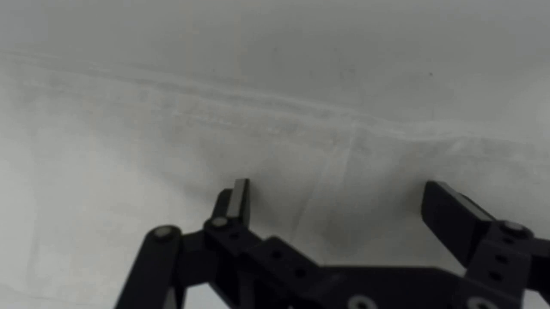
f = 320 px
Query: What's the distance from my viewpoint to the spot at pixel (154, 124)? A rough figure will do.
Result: Somewhere near 16 cm.
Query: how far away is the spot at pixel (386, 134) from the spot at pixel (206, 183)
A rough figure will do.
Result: Estimated: 10 cm.
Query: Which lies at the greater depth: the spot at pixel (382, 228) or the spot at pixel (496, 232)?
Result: The spot at pixel (382, 228) is the farther one.
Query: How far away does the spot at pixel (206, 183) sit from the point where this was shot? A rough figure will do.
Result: That's 17 cm.
